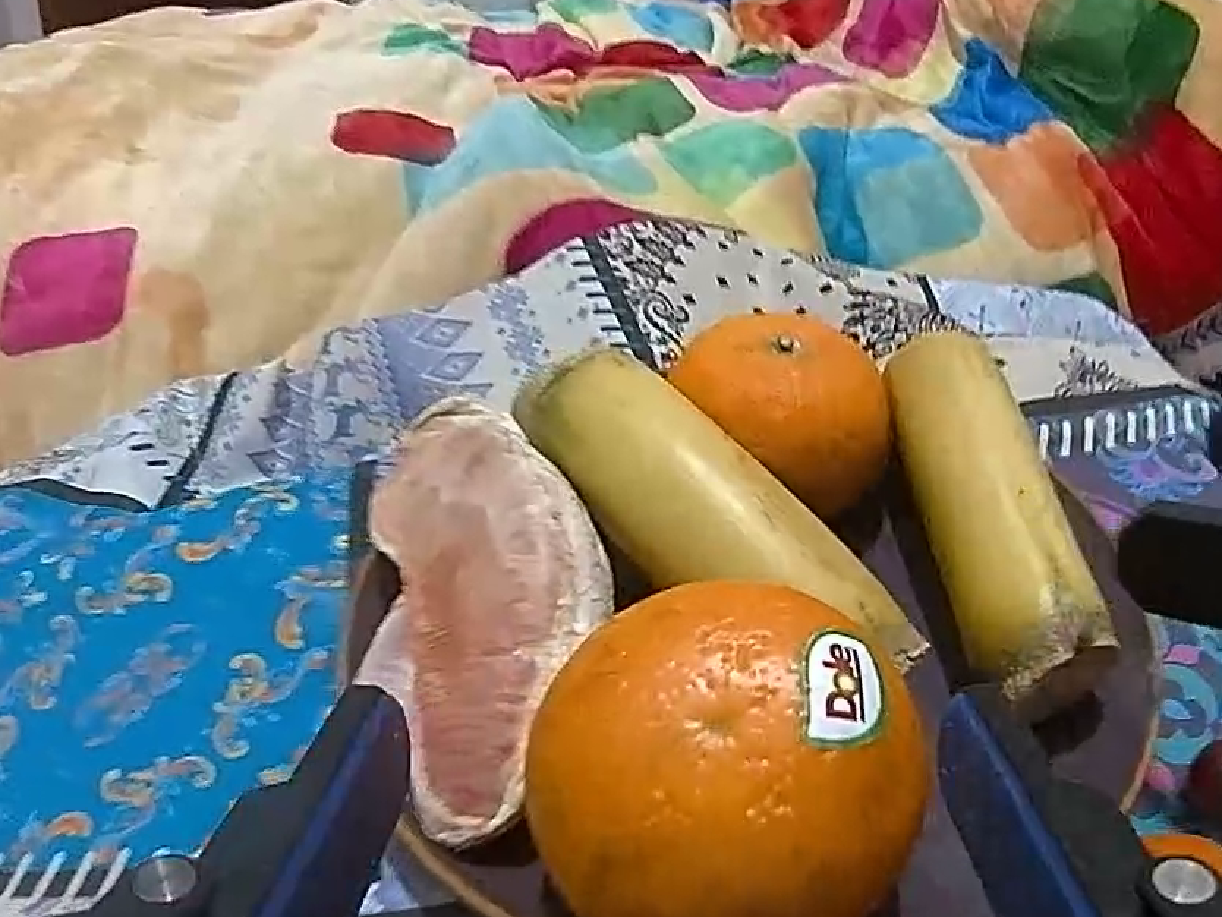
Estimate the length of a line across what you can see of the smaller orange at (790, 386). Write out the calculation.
True size ≈ 6.0 cm
Opposite edges: (716, 321), (884, 469)
Size in pixels = √((884 - 716)² + (469 - 321)²) = 224 px
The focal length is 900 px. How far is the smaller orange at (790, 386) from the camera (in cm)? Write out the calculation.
Distance from the camera = focal length × true size / size in pixels = 900 × 6.0 / 224 = 24.1 cm
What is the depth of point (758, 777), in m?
0.12
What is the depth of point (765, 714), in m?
0.12
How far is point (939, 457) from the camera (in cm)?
21.5
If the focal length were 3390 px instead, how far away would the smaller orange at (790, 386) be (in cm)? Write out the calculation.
Distance from the camera = focal length × true size / size in pixels = 3390 × 6.0 / 224 = 90.8 cm
